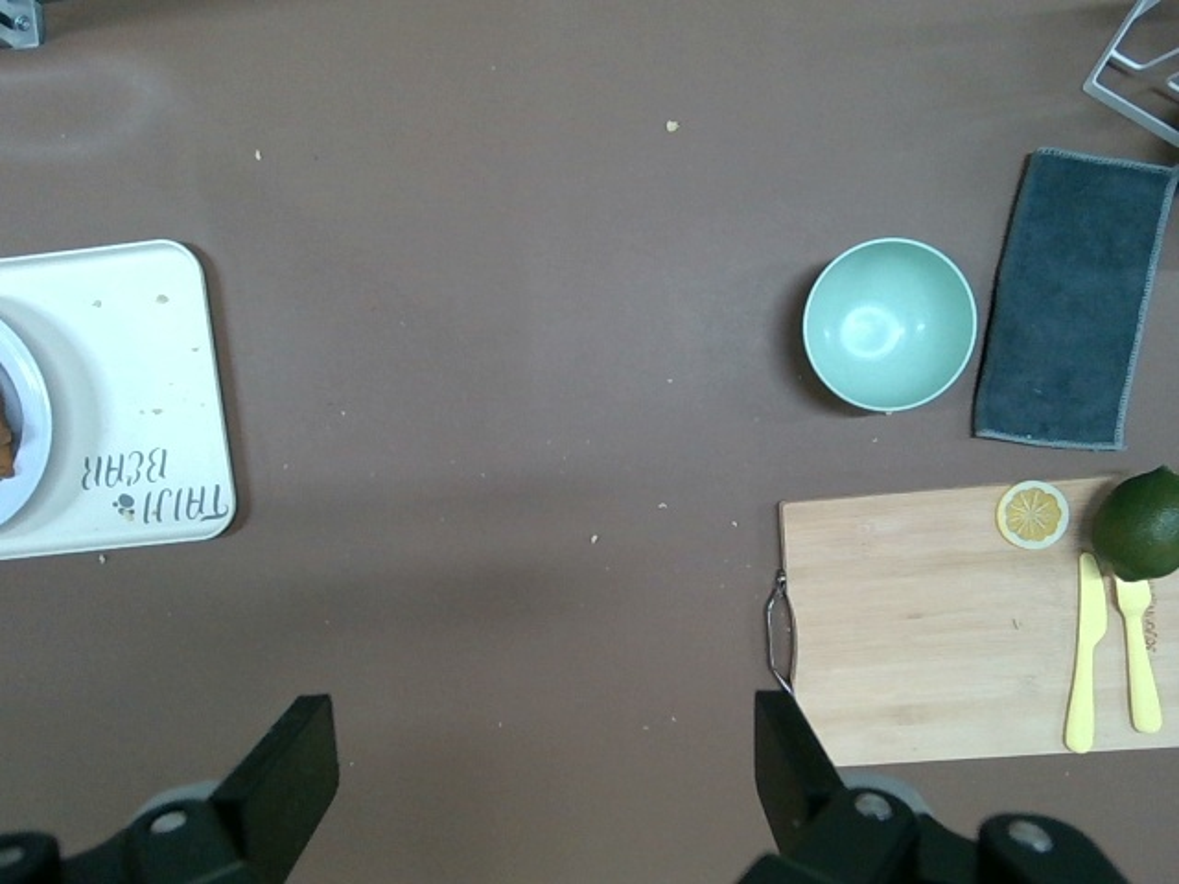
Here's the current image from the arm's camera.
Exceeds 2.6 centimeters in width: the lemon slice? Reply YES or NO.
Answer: YES
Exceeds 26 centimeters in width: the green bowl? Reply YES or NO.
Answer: NO
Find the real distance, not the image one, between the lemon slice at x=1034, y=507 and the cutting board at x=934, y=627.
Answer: 13.0 centimeters
